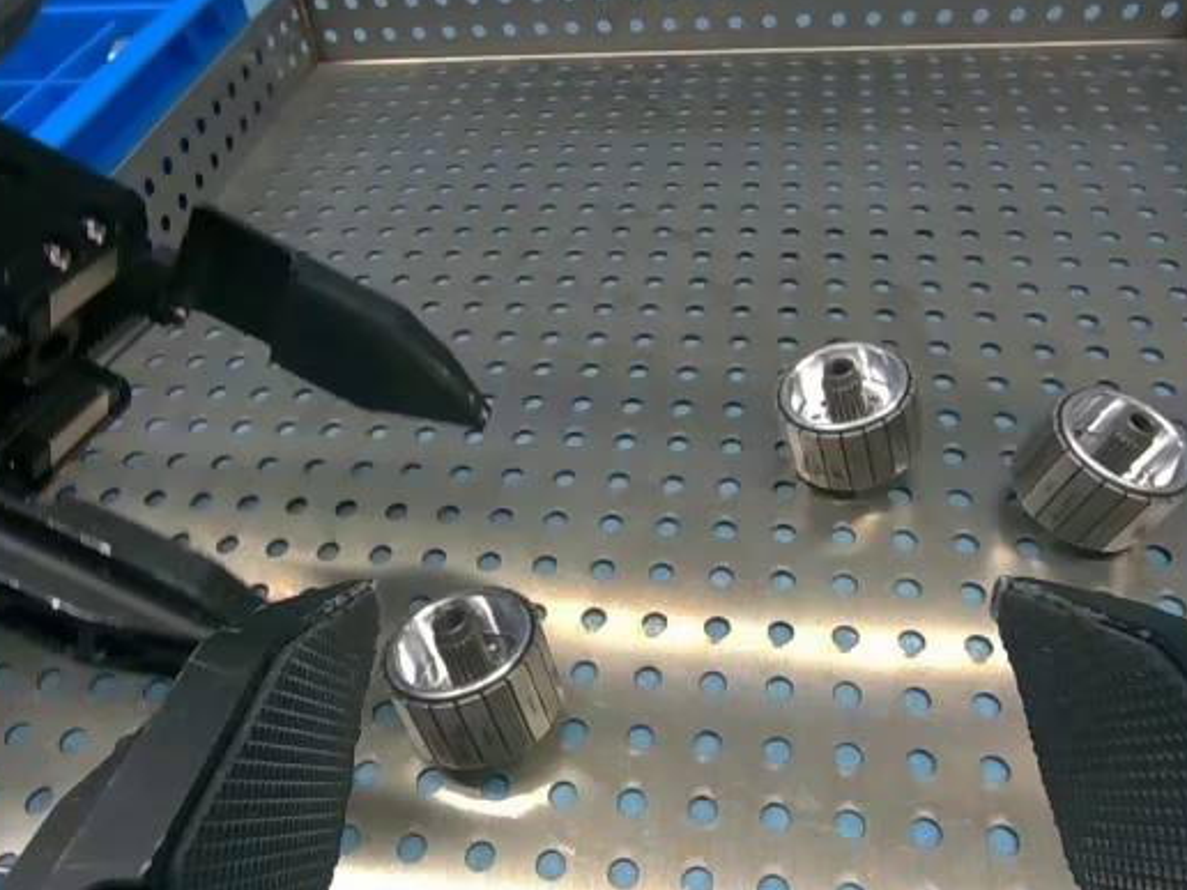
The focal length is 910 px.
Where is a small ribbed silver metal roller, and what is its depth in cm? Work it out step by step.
Location: (493, 656)
Opposite edges: (444, 598), (502, 763)
Size in the image = √((502 - 444)² + (763 - 598)²) = 175 px
Physical size ≈ 3.9 cm
Depth = focal length × physical size / size in the image = 910 × 3.9 / 175 = 20.3 cm
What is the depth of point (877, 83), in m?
0.409
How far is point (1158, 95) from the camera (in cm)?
38.2
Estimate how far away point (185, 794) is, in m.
0.062
